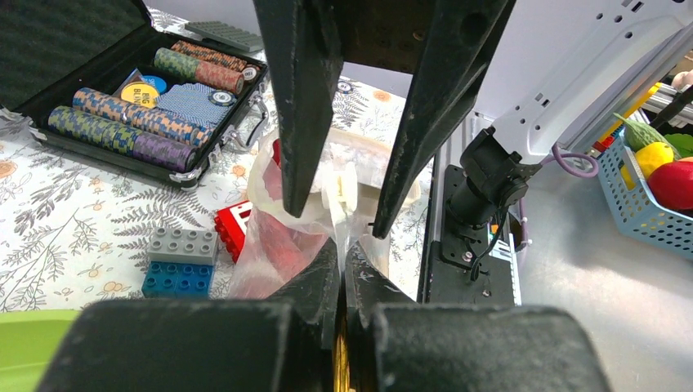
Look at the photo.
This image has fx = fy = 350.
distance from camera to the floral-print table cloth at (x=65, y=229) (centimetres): 38.5
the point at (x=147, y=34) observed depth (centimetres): 58.5
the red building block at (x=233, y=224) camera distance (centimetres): 40.1
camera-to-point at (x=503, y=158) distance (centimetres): 42.1
